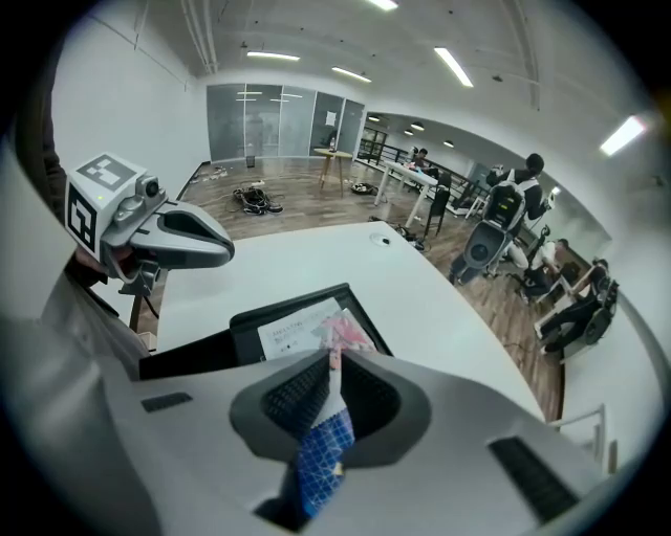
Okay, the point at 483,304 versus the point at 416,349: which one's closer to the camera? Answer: point at 416,349
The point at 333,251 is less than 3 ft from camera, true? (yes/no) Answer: Yes.
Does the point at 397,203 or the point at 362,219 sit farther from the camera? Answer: point at 397,203
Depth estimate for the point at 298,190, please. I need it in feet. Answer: 8
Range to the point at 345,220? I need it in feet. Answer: 7
